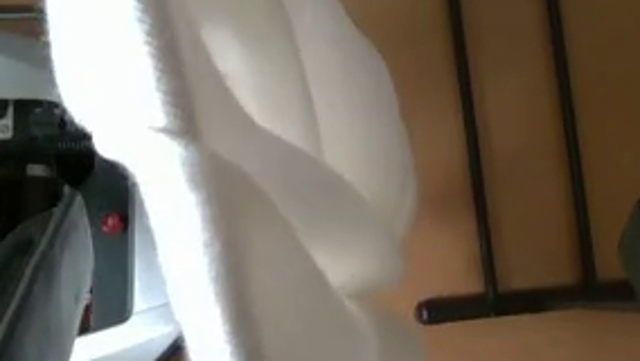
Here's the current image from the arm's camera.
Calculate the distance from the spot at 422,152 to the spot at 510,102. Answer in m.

0.17 metres

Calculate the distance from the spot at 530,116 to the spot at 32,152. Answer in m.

0.79 metres

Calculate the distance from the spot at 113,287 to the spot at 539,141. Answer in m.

0.73 metres

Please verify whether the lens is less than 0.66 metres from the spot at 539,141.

No

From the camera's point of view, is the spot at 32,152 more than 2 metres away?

No

